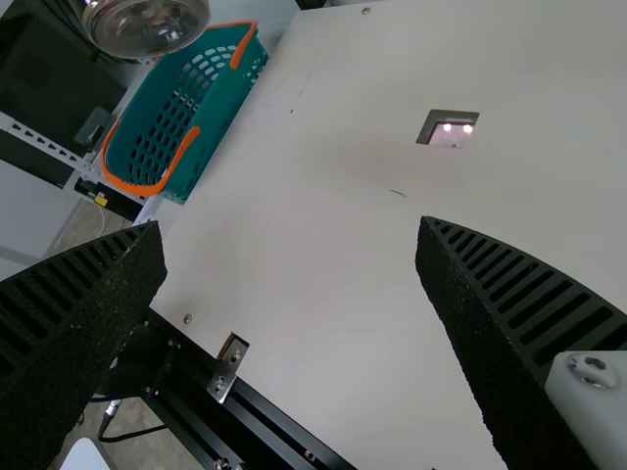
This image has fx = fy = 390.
Operator: How do the point at (226, 355) and the point at (227, 157) compare, which is closer to the camera?
Options: the point at (227, 157) | the point at (226, 355)
Robot: the point at (226, 355)
Operator: The point at (580, 118) closer than 0.2 m to the lens?
Options: No | Yes
Robot: No
Operator: How much farther into the scene does the point at (542, 35) lie than the point at (519, 270)?
Options: 0.361 m | 0.597 m
Robot: 0.361 m
